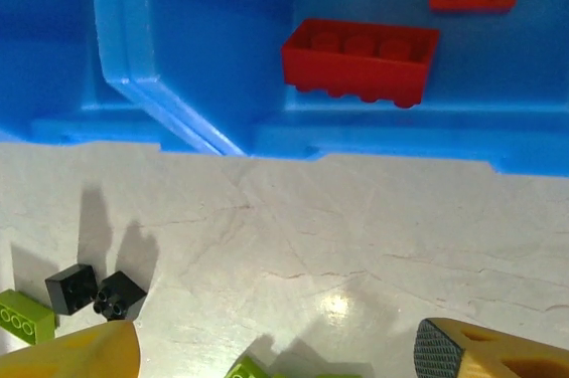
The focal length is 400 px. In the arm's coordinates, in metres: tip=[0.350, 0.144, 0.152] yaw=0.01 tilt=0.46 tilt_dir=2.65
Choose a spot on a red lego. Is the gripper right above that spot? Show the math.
Red lego: at (369, 60)
Where the gripper would land: (378, 198)
Gap right in the picture ≈ -0.001 m
Gap up in the picture ≈ 0.070 m
Picture right, in the arm's axes = (cos(yaw), sin(yaw)) = (cos(0.01), sin(0.01)) = (1.000, 0.010)
Picture up, in the arm's axes = (-sin(yaw), cos(yaw)) = (-0.010, 1.000)
Move = gap right · picture right + gap up · picture up = -0.001 · (1.000, 0.010) + 0.070 · (-0.010, 1.000) = (-0.002, 0.070) m
New position = tip + move = (0.350, 0.144) + (-0.002, 0.070) = (0.348, 0.214) m
Length of the move = √((-0.002)² + 0.070²) = 0.070 m
Lined up (within 0.02 m)? 0.070 ≥ 0.02, so no
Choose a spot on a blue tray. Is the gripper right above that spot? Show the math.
Blue tray: at (193, 25)
Where the gripper would land: (378, 198)
Gap right in the picture ≈ -0.048 m
Gap up in the picture ≈ 0.079 m
Picture right, in the arm's axes = (cos(yaw), sin(yaw)) = (cos(0.01), sin(0.01)) = (1.000, 0.010)
Picture up, in the arm's axes = (-sin(yaw), cos(yaw)) = (-0.010, 1.000)
Move = gap right · picture right + gap up · picture up = -0.048 · (1.000, 0.010) + 0.079 · (-0.010, 1.000) = (-0.049, 0.079) m
New position = tip + move = (0.350, 0.144) + (-0.049, 0.079) = (0.301, 0.223) m
Length of the move = √((-0.049)² + 0.079²) = 0.093 m
Lined up (within 0.02 m)? 0.093 ≥ 0.02, so no
